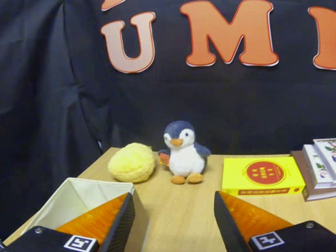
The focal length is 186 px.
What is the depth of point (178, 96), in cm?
82.1
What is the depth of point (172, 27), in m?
0.69
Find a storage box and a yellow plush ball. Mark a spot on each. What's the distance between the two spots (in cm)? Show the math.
Storage box: pixel (80, 195), depth ≈ 41.7 cm
Yellow plush ball: pixel (131, 163), depth ≈ 59.2 cm
Difference in the image plane ≈ 13.2 cm
Depth difference = 59.2 − 41.7 = 17.5 cm
Straight-line distance = √(difference in the image plane² + depth difference²) = √(13.2² + 17.5²) = 21.9 cm
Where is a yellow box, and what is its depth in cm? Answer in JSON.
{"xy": [263, 175], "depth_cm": 52.1}
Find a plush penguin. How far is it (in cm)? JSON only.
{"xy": [185, 153], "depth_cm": 59.7}
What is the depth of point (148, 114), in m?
0.94
